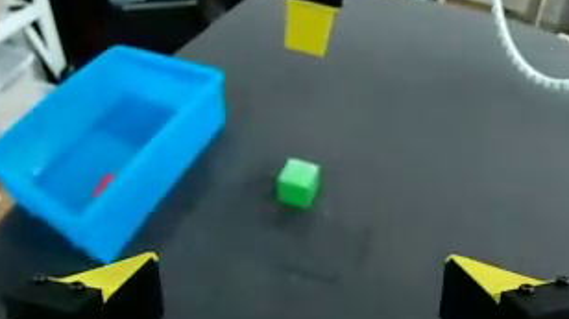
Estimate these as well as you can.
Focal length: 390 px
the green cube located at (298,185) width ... 1.6 inches.
